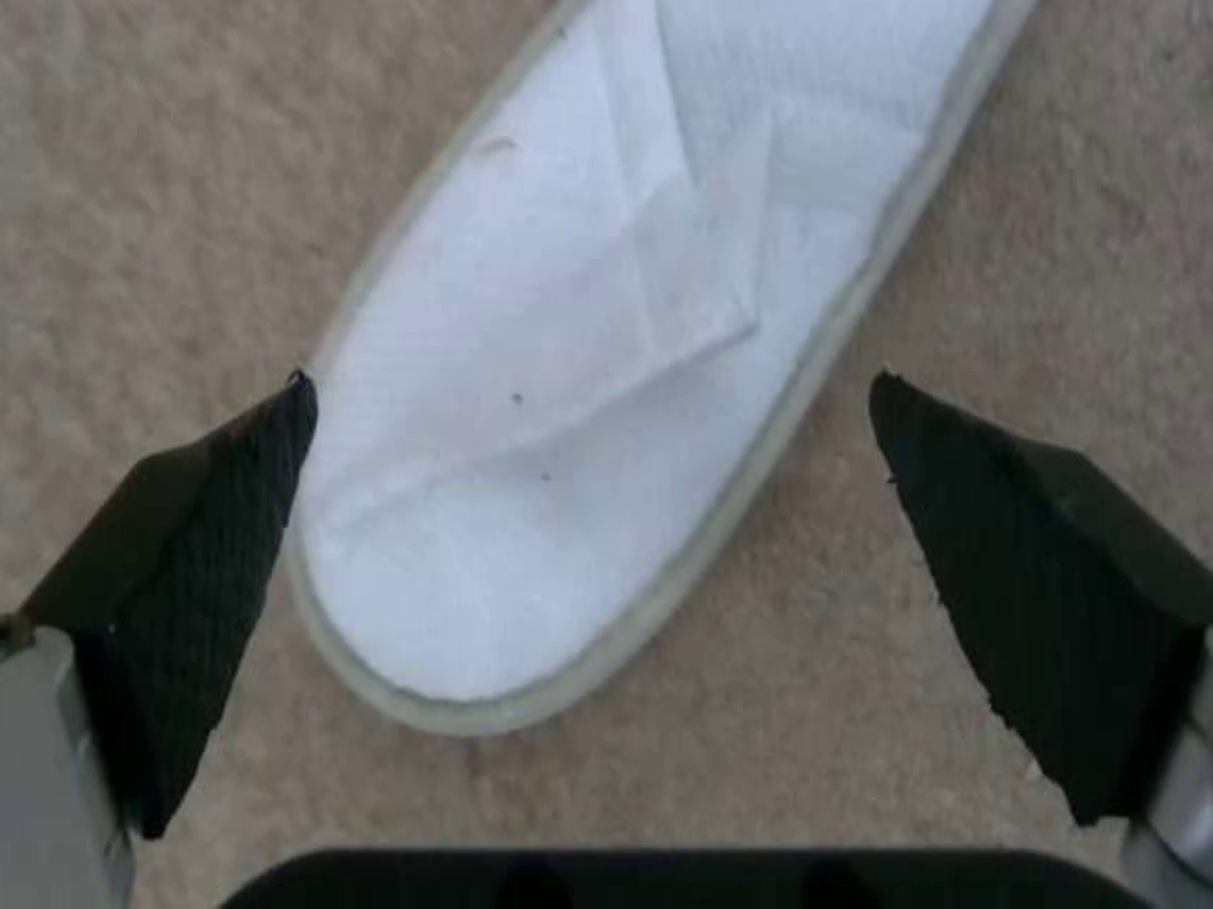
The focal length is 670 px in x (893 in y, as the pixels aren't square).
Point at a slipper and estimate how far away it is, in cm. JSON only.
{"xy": [653, 322], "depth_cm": 16.1}
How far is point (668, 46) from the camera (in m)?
0.156
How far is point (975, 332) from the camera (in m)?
0.162
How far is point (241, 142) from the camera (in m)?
0.205
